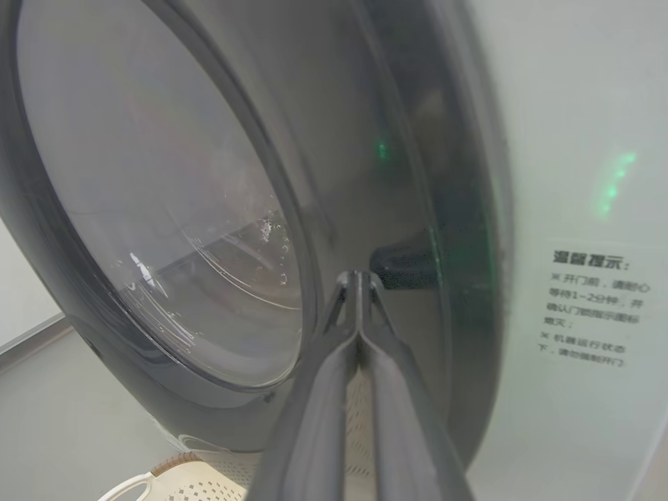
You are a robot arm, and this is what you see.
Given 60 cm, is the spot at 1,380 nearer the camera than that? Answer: Nope.
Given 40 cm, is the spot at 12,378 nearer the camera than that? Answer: Nope.
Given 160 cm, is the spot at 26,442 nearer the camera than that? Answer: Yep.
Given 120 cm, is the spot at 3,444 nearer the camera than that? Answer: Yep.
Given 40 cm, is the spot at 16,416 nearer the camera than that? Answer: Nope.
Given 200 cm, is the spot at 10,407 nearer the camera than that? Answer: Yep.
